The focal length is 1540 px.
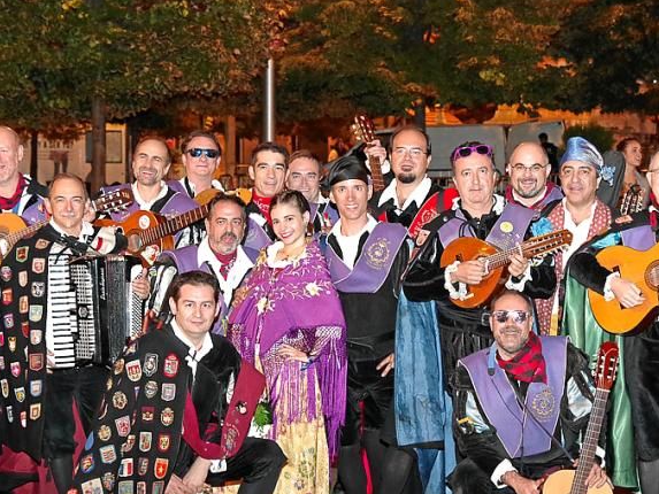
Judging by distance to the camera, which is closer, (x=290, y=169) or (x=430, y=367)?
(x=430, y=367)

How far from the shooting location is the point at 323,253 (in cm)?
825

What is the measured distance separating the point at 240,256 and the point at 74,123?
2684 cm

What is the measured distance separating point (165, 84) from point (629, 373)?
46.0 ft

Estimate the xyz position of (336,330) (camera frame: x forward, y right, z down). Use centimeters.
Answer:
(797, 4, 43)

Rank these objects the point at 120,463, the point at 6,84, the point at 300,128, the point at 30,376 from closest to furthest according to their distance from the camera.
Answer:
the point at 120,463 → the point at 30,376 → the point at 6,84 → the point at 300,128

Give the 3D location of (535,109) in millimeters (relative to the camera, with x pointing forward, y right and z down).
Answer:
(37798, 5064, -3382)

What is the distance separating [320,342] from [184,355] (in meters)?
1.02

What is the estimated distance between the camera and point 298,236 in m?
7.99

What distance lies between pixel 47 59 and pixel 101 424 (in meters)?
14.4

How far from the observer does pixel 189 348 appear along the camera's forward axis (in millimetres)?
7166

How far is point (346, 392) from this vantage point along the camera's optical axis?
26.9ft

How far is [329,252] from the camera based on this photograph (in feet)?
27.1

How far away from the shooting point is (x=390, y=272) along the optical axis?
8.18 metres

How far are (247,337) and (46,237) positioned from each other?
4.05 ft

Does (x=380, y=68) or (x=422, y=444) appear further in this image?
(x=380, y=68)

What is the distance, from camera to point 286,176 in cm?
963

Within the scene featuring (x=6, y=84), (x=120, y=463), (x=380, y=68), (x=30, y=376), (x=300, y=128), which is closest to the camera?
(x=120, y=463)

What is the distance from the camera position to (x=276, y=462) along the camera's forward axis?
7.55m

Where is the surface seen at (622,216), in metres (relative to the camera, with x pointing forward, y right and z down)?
(7.95, 1.52, -0.16)

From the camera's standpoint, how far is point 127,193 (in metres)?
9.11

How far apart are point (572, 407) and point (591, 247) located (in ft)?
2.74

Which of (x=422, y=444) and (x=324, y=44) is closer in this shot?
(x=422, y=444)
